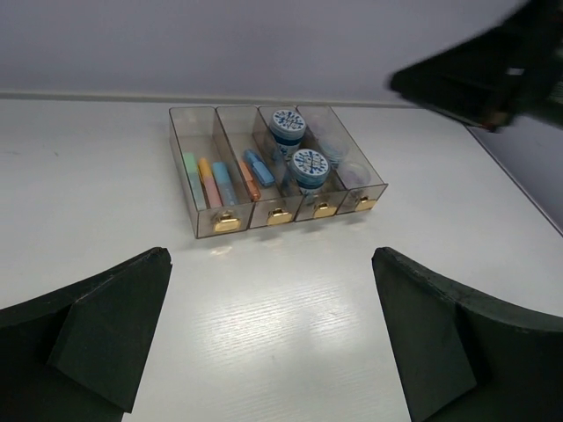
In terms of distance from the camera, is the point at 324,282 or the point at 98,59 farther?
the point at 98,59

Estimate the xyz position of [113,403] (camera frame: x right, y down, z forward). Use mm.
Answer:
(-52, 57, 103)

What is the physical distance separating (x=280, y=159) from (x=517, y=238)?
0.495m

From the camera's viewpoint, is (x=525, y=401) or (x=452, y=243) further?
(x=452, y=243)

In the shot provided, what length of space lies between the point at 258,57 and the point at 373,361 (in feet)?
1.967

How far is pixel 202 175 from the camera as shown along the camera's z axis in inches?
21.52

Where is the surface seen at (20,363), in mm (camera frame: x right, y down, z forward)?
(-52, 29, 68)

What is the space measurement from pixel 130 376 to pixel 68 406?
31 mm

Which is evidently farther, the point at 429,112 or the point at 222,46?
the point at 429,112

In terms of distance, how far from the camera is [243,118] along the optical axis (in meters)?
0.633

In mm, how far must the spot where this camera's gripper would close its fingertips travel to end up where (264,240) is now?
373

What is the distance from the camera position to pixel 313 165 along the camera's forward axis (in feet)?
1.783

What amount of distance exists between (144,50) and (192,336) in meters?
0.516

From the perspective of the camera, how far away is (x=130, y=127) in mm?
599

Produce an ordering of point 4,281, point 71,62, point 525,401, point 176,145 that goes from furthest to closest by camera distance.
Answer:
point 71,62 > point 176,145 > point 4,281 > point 525,401

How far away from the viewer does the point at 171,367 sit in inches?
15.07

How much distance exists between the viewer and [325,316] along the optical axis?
1.536 ft

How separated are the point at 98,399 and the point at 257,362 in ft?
1.108

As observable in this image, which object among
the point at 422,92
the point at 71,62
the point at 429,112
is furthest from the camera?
the point at 429,112

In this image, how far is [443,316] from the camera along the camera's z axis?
8.6 centimetres

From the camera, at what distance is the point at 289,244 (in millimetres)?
528

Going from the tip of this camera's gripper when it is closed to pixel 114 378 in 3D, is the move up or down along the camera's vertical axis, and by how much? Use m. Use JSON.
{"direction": "down", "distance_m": 0.033}

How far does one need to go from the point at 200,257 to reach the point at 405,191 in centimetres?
41.8

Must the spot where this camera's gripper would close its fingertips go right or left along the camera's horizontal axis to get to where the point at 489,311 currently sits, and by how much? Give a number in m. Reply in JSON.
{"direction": "right", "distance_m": 0.052}

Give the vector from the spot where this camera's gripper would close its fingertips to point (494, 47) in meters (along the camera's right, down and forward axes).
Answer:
(0.147, -0.129, 0.078)

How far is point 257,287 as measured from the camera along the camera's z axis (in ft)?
1.539

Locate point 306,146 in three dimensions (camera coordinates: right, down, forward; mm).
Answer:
(42, -127, 630)
